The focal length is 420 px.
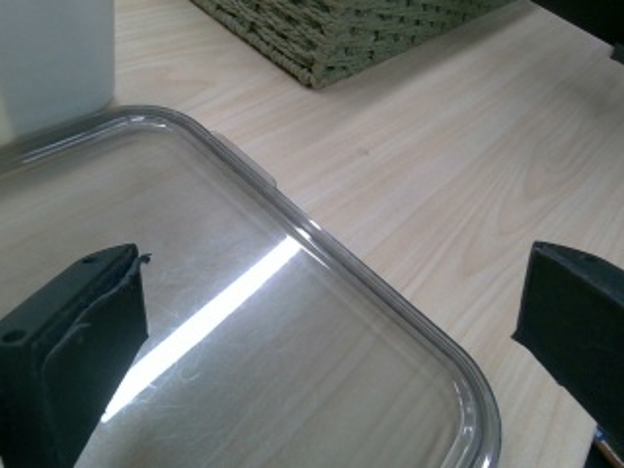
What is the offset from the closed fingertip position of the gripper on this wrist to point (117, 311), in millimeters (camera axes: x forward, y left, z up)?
(-34, 42, -8)

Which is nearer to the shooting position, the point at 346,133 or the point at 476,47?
the point at 346,133

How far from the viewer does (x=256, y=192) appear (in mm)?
189

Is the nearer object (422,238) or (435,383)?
(435,383)

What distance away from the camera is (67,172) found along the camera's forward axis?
6.50 inches

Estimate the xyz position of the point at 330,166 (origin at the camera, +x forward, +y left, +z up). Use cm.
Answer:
(21.4, -0.9, 3.4)

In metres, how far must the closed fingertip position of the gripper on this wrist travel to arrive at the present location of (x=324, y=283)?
0.06

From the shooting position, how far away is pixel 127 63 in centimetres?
22.0

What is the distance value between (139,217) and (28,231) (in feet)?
0.13

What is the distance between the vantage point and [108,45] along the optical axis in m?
0.17

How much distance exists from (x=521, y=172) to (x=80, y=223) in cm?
23.9

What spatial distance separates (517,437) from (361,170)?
5.22 inches

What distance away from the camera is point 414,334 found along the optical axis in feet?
0.54

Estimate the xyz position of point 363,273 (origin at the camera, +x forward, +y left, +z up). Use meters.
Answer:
(0.177, -0.021, -0.017)

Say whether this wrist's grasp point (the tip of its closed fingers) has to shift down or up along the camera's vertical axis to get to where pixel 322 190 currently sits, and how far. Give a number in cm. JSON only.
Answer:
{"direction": "up", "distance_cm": 2.7}

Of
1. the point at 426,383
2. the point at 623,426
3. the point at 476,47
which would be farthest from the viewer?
the point at 476,47

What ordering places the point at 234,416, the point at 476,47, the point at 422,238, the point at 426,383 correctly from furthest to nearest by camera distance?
the point at 476,47 → the point at 422,238 → the point at 426,383 → the point at 234,416

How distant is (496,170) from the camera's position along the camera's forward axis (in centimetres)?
25.2

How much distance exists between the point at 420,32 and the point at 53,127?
25.7cm

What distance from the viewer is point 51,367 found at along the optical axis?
0.195 ft

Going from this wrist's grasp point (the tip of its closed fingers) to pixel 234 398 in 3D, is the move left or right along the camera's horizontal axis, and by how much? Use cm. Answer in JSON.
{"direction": "left", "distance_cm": 2.9}

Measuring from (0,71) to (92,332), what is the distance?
4.85 inches

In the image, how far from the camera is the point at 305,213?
18.8 cm

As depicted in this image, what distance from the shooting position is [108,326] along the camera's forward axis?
0.08 m

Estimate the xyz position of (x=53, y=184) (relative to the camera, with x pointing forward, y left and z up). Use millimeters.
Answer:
(160, 102, 20)

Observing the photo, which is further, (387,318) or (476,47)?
(476,47)
